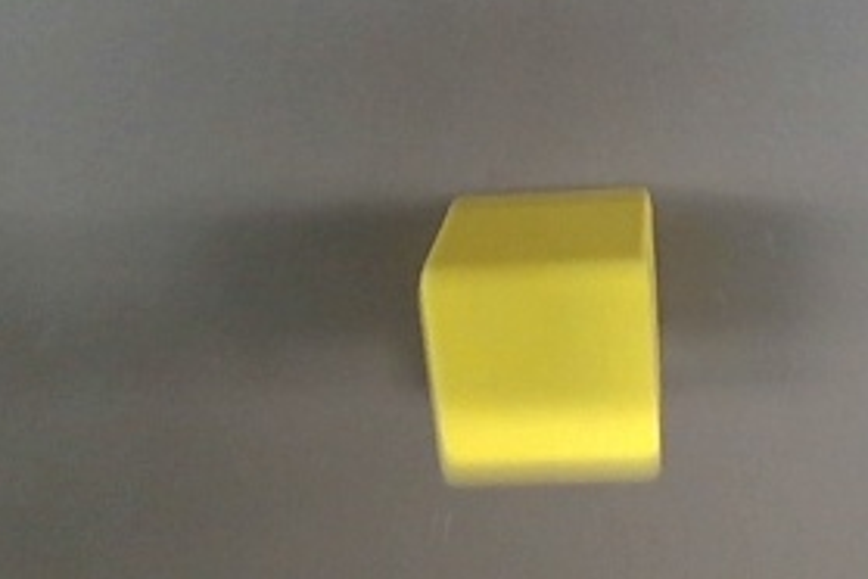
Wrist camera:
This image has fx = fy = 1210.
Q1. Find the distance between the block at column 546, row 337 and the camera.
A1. 10.5in

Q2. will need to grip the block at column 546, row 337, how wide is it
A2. 2.0in

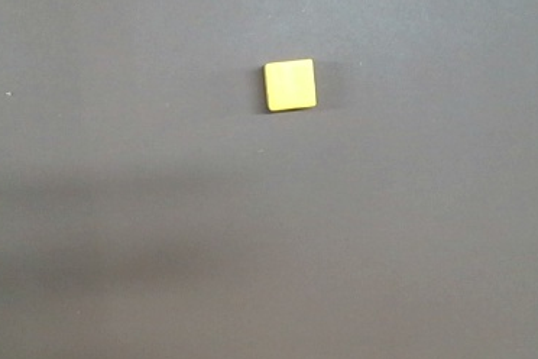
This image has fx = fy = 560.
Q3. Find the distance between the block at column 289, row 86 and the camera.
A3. 23.6in

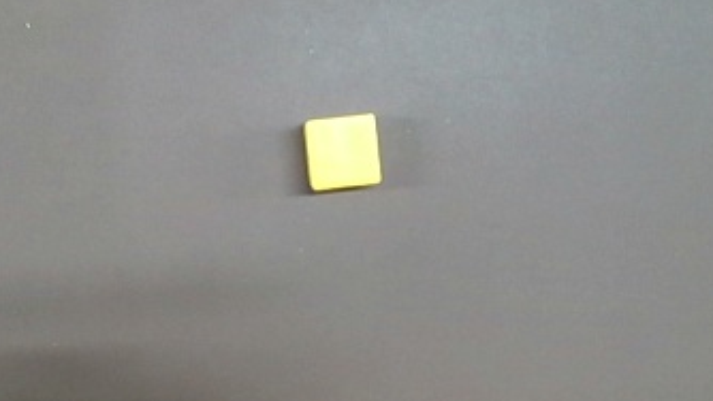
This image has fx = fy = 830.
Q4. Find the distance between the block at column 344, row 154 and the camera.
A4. 23.5in

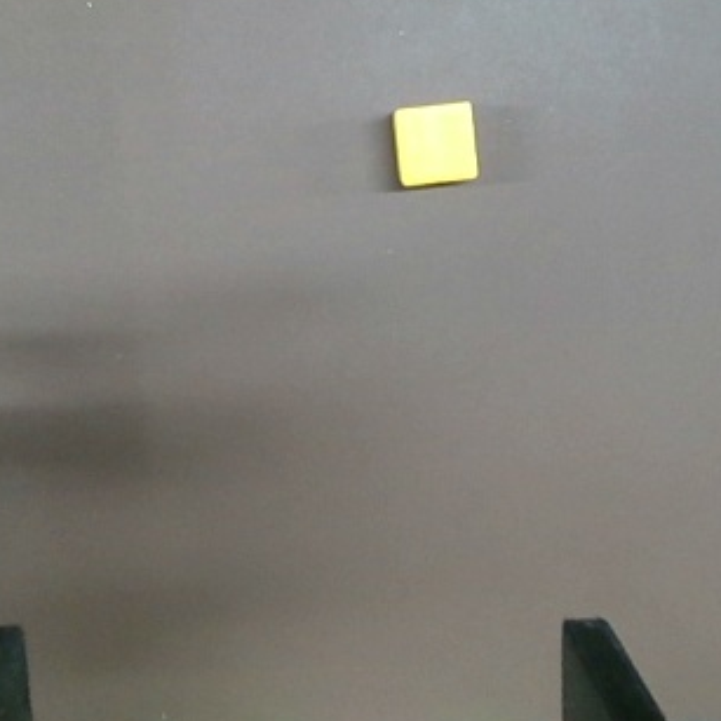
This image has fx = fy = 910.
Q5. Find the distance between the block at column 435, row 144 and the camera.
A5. 23.6in

